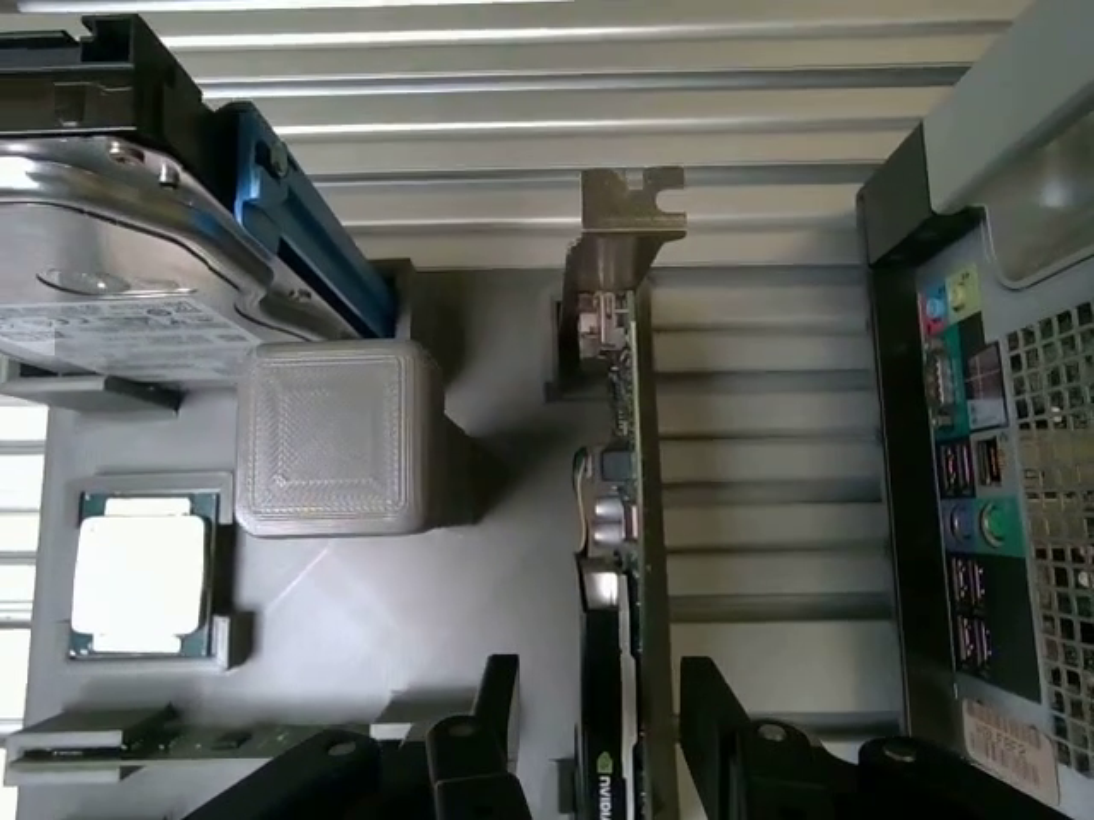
Quick check: the grey block wider than 1.7 centimetres?

yes

between the gpu and the memory stick which is further from camera

Probably the memory stick.

Camera-to-square processor chip range (cm)?

Approximately 21.7 centimetres.

Quick check: how far is the grey parts tray near (426, 632) from the memory stick near (156, 742) (cm)?

I'd say 8.9 centimetres.

